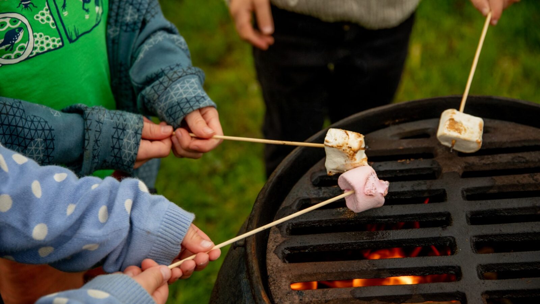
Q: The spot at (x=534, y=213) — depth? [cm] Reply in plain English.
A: Maybe 49.3 centimeters.
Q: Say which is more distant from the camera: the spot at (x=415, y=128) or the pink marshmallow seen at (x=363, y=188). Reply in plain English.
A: The spot at (x=415, y=128) is more distant.
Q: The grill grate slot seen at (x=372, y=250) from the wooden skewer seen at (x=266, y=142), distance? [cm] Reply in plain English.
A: It comes to 12.8 centimeters.
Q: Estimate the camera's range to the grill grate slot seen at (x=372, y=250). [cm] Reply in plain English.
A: Close to 53.6 centimeters.
